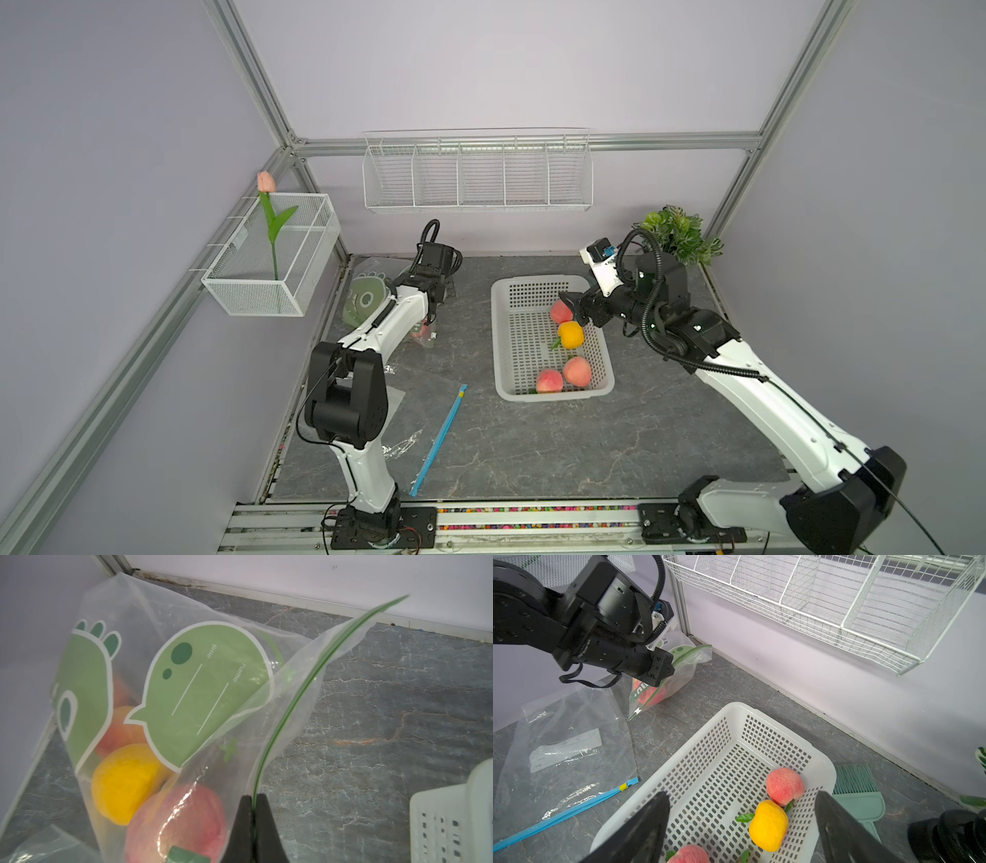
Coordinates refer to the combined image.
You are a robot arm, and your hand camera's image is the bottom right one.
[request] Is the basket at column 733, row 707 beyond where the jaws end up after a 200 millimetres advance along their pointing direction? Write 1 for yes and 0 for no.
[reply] 1
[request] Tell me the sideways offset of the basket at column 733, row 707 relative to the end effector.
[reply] Looks like 2.1 centimetres to the left.
